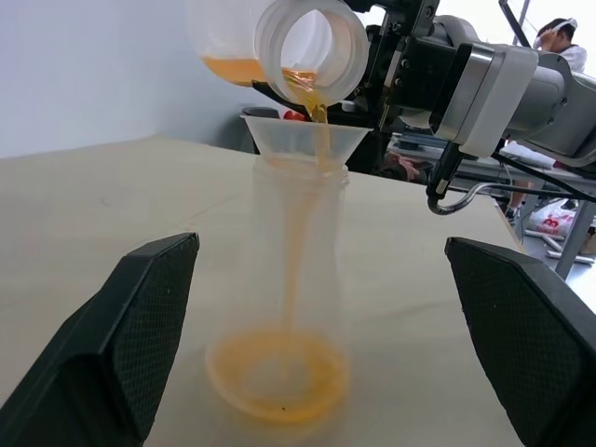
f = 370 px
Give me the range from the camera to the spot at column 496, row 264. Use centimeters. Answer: 7.9 cm or so.
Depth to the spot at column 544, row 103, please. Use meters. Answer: It's 0.203 m away.
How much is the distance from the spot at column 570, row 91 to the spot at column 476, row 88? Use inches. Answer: Approximately 3.4 in.
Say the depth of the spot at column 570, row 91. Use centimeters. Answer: It's 21.1 cm away.
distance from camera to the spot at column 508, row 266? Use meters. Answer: Looks like 0.074 m.
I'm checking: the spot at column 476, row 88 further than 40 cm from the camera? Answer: no
